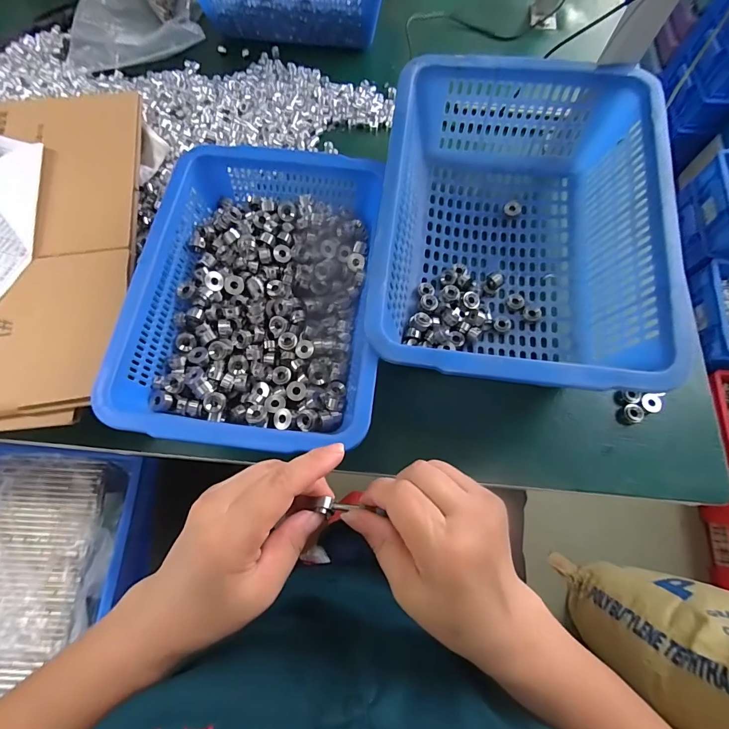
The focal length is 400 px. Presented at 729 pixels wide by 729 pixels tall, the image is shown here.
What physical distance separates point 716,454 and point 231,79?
77.9cm

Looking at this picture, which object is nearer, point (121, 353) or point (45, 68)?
point (121, 353)

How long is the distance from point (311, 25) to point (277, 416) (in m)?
0.591

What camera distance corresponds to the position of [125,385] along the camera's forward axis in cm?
34.8

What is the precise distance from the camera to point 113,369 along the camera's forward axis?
0.340m

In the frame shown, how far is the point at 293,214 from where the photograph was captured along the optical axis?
1.432 ft

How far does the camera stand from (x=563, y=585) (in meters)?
1.024

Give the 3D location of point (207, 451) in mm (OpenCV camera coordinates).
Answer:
(-159, 88, 400)

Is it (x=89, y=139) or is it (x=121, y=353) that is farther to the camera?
(x=89, y=139)

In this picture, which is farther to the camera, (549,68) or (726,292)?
(726,292)

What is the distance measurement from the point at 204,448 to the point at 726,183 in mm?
1653

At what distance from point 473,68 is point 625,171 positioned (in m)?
0.199

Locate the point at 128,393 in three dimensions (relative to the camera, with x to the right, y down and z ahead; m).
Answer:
(-0.208, 0.025, 0.349)

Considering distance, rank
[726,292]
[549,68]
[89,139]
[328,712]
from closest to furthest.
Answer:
[328,712]
[549,68]
[89,139]
[726,292]

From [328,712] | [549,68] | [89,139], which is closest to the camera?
[328,712]

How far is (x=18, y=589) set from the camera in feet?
2.186

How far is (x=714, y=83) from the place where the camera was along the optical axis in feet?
4.341

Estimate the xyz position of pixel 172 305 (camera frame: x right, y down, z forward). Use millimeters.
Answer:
(-196, -60, 404)

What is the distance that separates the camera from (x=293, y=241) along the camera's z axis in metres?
0.439

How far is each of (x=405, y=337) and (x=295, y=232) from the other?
16.9cm

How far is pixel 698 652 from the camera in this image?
2.236ft

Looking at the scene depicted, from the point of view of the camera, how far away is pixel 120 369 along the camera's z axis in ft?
1.132

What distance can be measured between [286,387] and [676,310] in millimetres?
354
